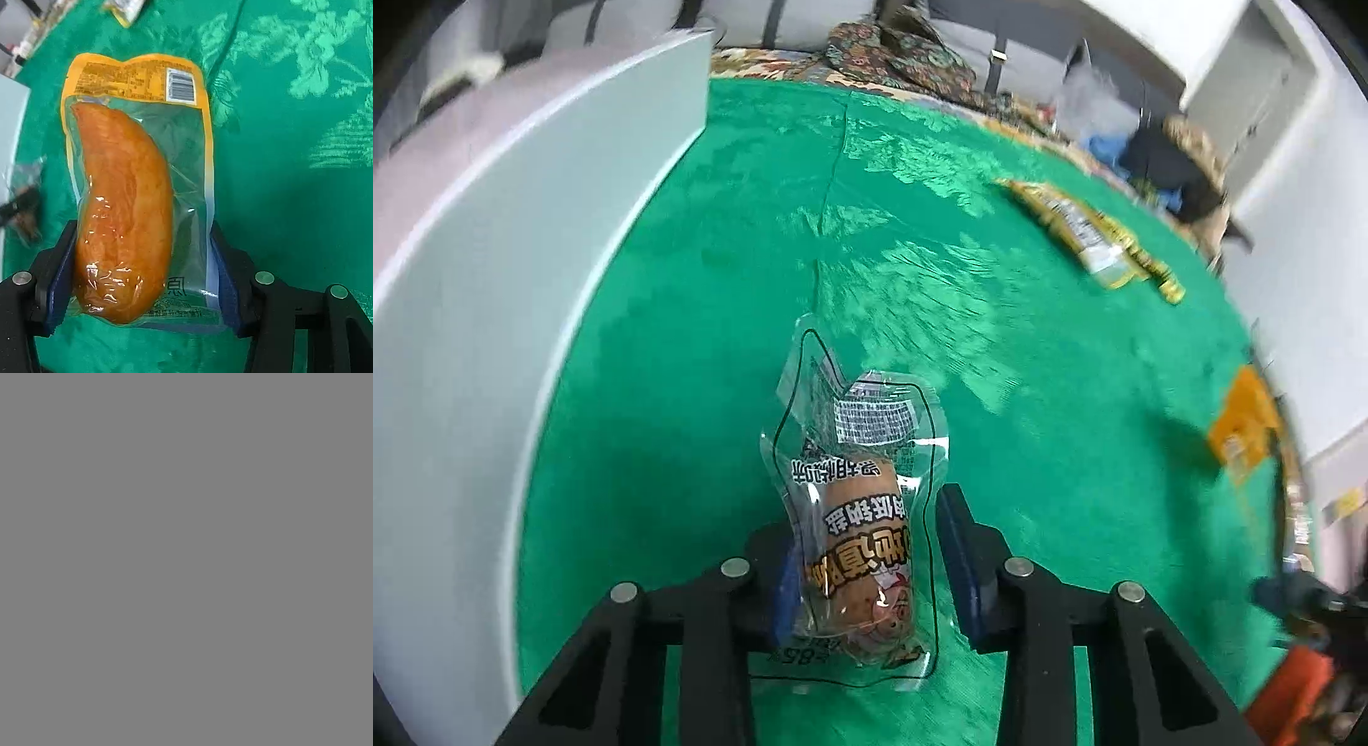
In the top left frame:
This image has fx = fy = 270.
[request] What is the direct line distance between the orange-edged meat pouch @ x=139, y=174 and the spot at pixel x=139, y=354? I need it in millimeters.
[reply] Roughly 136 mm in a straight line.
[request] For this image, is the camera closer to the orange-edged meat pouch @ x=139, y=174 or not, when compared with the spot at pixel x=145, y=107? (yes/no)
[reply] yes
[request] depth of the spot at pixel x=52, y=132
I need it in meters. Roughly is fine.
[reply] 0.33 m from the camera.
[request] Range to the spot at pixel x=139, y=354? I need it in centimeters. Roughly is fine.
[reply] Approximately 16 cm.
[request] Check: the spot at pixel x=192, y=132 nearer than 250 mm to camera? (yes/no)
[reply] yes
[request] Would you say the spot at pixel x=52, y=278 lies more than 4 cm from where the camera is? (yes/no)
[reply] yes
